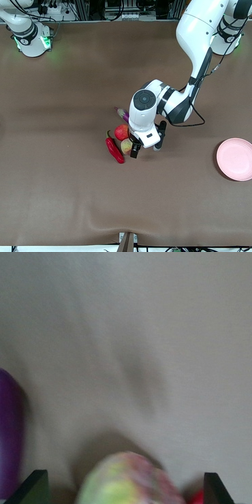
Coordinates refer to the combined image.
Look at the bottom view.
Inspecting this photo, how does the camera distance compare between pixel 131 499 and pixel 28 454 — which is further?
pixel 28 454

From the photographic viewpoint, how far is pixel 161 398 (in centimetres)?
21.4

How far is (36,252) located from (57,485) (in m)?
0.180

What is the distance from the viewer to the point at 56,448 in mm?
213

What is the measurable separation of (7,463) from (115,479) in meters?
0.071

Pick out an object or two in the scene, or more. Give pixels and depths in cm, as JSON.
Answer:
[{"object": "peach-like fruit", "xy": [131, 501], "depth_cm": 16.9}]

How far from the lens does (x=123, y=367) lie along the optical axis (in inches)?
8.28

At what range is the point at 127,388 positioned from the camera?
0.212m

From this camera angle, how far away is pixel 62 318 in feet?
0.669

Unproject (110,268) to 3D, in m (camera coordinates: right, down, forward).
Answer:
(-0.012, -0.083, 0.203)

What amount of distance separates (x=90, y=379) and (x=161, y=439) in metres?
0.076

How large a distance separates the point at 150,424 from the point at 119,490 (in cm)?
6.2

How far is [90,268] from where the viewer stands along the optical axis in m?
0.202

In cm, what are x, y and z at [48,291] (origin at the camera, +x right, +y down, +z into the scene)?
(-5.7, -6.4, 20.2)

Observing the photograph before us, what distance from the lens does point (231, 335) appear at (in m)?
0.213

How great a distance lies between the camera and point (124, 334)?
20.8cm

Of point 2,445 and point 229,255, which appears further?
point 229,255
